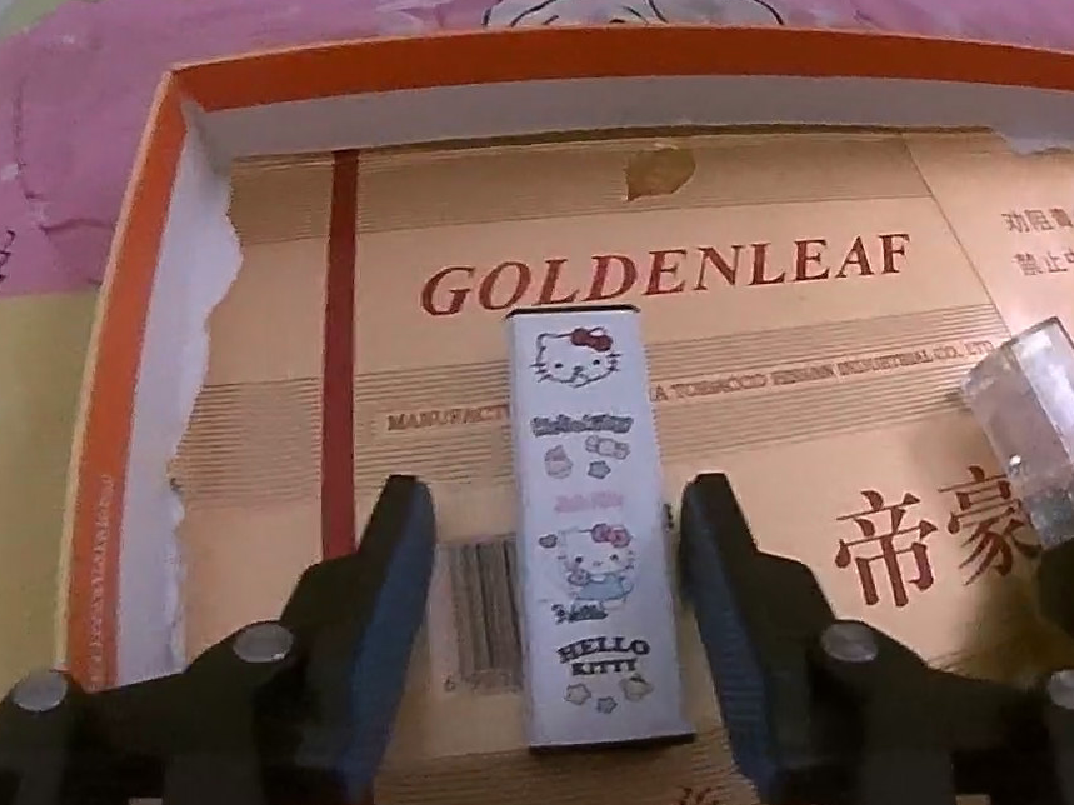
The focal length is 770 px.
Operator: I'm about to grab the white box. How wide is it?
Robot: 0.9 inches
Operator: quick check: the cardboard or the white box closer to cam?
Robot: The white box
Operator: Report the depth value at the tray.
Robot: 6.6 inches
